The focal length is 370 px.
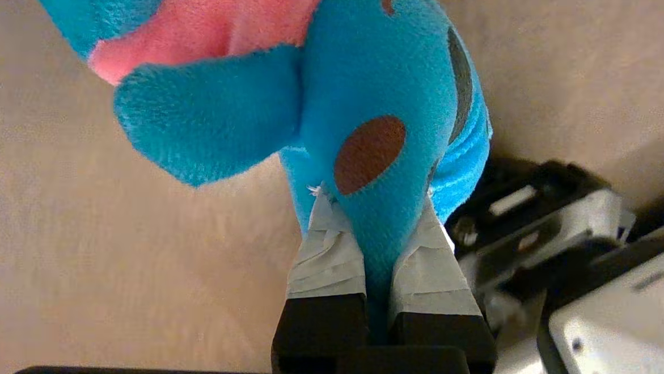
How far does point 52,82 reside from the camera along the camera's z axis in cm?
40.5

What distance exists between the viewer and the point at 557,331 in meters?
0.345

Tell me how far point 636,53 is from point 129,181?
2.637ft

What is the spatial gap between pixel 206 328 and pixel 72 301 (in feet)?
0.693

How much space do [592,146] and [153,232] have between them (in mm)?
737

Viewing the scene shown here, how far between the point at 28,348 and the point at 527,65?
919mm

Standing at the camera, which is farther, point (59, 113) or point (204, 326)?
point (204, 326)

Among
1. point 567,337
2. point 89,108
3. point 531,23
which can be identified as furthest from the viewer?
point 531,23

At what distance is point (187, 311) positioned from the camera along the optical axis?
2.155 ft

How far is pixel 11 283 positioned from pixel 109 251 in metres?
0.128

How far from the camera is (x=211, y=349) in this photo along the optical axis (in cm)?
64.5

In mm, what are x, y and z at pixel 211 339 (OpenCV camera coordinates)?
(-215, 270, 649)

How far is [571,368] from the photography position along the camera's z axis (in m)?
0.341

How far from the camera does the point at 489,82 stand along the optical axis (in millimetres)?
612

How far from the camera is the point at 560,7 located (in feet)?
1.774

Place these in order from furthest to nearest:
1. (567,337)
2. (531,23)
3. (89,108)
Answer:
(531,23), (89,108), (567,337)

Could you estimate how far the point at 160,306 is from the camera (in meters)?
0.646

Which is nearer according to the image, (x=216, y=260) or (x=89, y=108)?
(x=89, y=108)

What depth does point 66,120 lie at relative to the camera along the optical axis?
1.409 ft

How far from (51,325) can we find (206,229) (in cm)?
28.7

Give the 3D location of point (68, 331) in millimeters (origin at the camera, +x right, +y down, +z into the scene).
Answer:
(-435, 238, 603)

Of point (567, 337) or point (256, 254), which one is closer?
point (567, 337)

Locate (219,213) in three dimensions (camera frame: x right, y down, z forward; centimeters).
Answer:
(-18.4, 4.3, 59.5)
